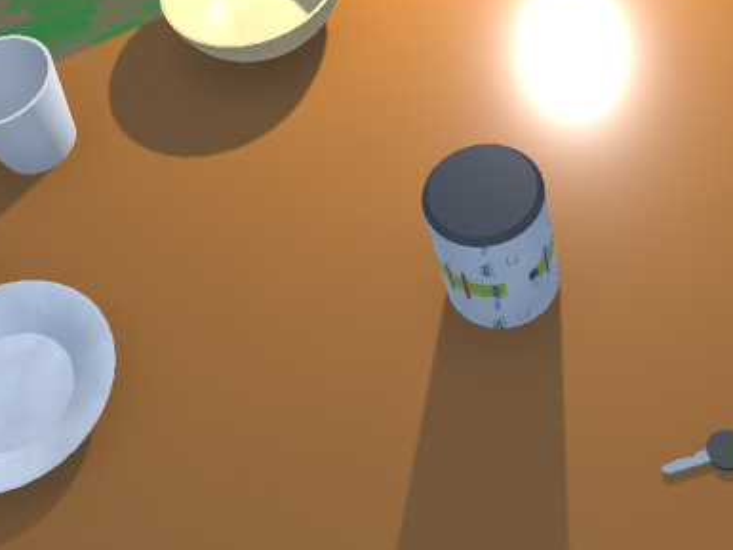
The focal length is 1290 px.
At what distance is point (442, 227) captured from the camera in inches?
29.89

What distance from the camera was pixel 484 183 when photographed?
0.77m

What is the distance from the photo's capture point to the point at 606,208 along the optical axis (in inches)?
34.32

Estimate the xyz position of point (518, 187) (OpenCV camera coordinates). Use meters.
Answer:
(0.090, -0.052, 0.762)

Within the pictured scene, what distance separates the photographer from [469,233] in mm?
753

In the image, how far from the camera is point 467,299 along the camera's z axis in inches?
32.14

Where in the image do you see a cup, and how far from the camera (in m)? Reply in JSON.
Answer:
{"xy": [6, 90], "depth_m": 0.996}

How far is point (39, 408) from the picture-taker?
0.88 m

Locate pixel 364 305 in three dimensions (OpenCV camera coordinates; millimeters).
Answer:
(-1, 20, 872)

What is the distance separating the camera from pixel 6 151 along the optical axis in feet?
3.14

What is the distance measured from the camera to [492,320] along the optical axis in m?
0.83

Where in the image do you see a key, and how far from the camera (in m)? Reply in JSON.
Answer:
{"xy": [714, 453], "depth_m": 0.767}
